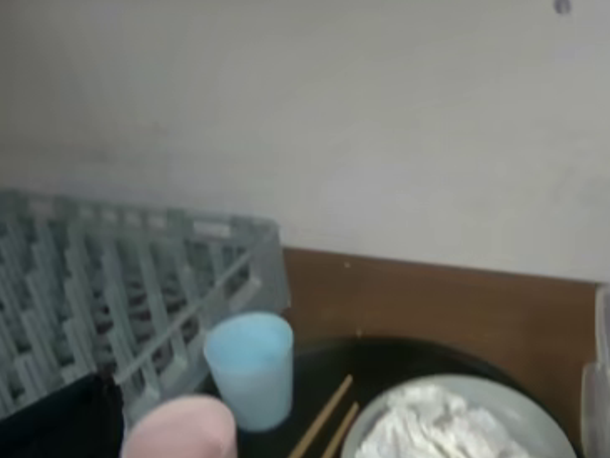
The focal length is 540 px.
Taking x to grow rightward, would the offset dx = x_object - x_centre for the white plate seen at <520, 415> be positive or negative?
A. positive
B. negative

A

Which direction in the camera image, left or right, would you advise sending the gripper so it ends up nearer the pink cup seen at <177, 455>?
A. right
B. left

B

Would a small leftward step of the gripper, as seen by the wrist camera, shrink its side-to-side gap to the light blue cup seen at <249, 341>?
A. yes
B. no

A

